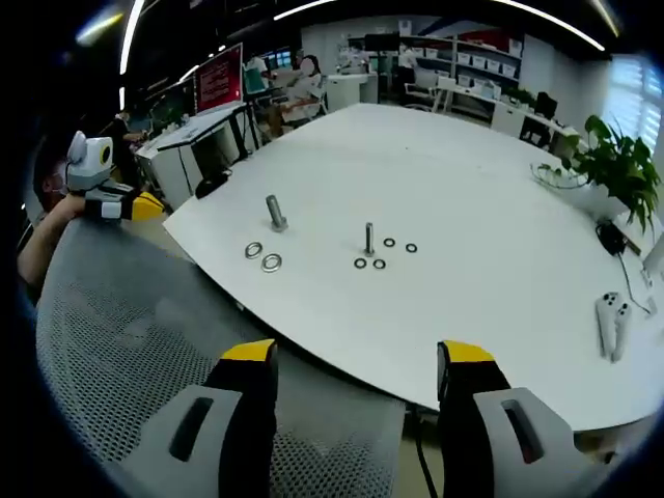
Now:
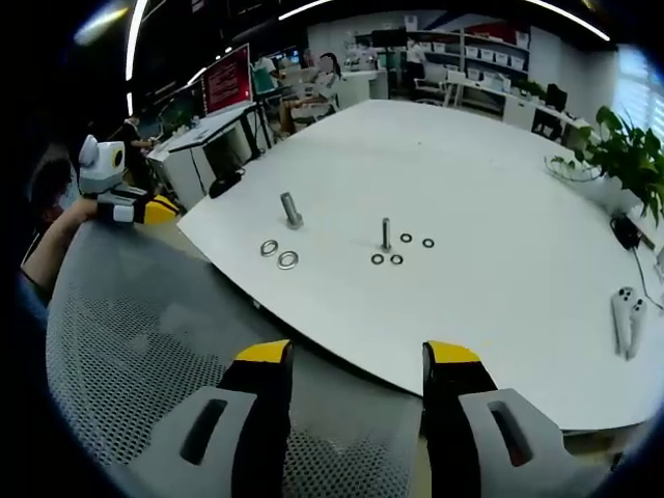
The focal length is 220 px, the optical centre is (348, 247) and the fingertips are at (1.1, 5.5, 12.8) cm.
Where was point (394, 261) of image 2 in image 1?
[377, 266]
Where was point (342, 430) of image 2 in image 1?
[326, 432]
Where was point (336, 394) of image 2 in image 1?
[320, 397]
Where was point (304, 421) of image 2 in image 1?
[288, 424]
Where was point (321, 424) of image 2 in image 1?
[305, 427]
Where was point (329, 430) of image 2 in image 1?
[313, 432]
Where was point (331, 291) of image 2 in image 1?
[315, 294]
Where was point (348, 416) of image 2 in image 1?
[331, 419]
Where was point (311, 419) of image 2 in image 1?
[296, 421]
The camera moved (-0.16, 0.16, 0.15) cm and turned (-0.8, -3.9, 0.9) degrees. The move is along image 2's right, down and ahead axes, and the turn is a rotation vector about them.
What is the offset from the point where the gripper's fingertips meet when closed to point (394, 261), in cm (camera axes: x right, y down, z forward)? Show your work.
In image 1: (377, 266)
Lens distortion: small
Without the rotation = (377, 266) rotated by (0.8, 3.9, -0.9) degrees = (393, 263)
Shift in y = 263 - 261 = 2 px, too small to triangulate
Estimated depth ≈ 31.8 cm
Right of the camera ≈ 6.8 cm
Down from the camera ≈ 2.1 cm
Offset = (right, down, depth) - fingertips = (6.8, 2.1, 31.8) - (1.1, 5.5, 12.8) = (5.7, -3.4, 19.0) cm
Is that point where the fingertips would close? no
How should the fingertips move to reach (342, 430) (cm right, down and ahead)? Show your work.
In image 1: (326, 432)
Lens distortion: too large to triangulate
Estimated depth ≈ 16.3 cm
Right of the camera ≈ -0.5 cm
Down from the camera ≈ 18.2 cm
Offset = (right, down, depth) - fingertips = (-0.5, 18.2, 16.3) - (1.1, 5.5, 12.8) = (-1.6, 12.7, 3.5) cm
Is that point where the fingertips would close? no
